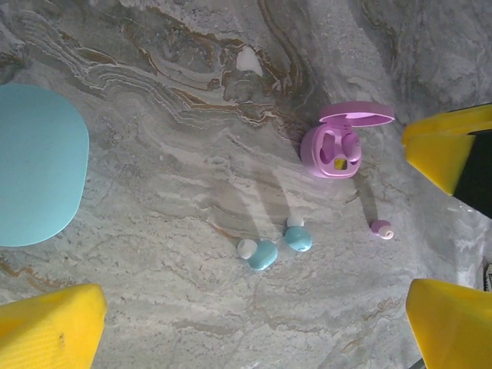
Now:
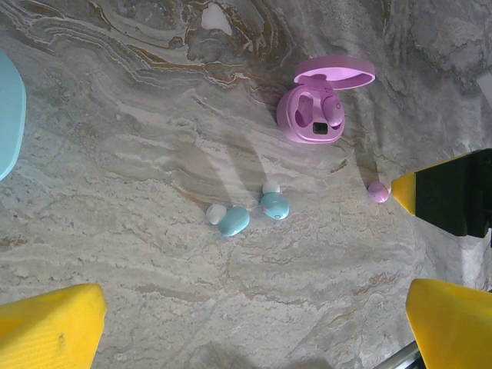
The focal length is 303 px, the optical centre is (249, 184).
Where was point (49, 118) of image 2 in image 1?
[100, 160]
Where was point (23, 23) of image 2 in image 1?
[80, 71]
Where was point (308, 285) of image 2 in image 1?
[324, 313]
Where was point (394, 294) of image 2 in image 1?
[399, 317]
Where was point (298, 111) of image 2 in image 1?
[322, 149]
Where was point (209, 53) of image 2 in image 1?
[242, 93]
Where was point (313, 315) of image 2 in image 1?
[328, 342]
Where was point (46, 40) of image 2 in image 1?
[100, 86]
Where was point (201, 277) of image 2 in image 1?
[230, 310]
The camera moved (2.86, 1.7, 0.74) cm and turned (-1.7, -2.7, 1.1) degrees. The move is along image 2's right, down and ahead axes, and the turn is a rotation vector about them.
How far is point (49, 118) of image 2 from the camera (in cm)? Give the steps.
Same point in image 1: (100, 160)
Lens distortion: small
Corrected for the turn = (100, 160) rotated by (1.7, 2.7, -1.1) degrees = (116, 154)
Shift in x = 116 - 49 = 67 px
Pixels from centre = 116 - 249 = -133 px
Depth = (focal length · move right - pixels from centre · move ahead) / shift = (303 · 2.86 - (-133) · 0.74) / 67 = (866.58 - (-98.42)) / 67 = 965 / 67 = 14.4 cm
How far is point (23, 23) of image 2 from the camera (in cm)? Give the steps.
Same point in image 1: (80, 71)
Lens distortion: small
Corrected for the turn = (80, 71) rotated by (1.7, 2.7, -1.1) degrees = (94, 67)
Shift in x = 94 - 23 = 71 px
Pixels from centre = 94 - 249 = -155 px
Depth = (focal length · move right - pixels from centre · move ahead) / shift = (303 · 2.86 - (-155) · 0.74) / 71 = (866.58 - (-114.7)) / 71 = 981.28 / 71 = 13.8 cm
